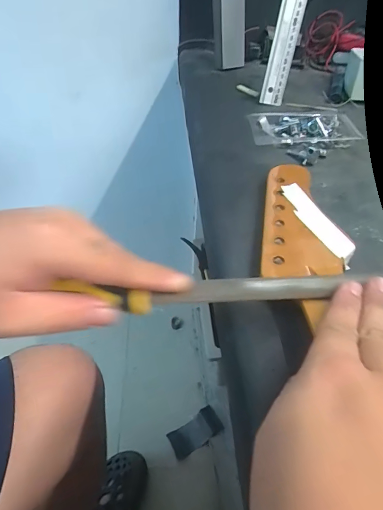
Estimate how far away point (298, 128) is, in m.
0.45
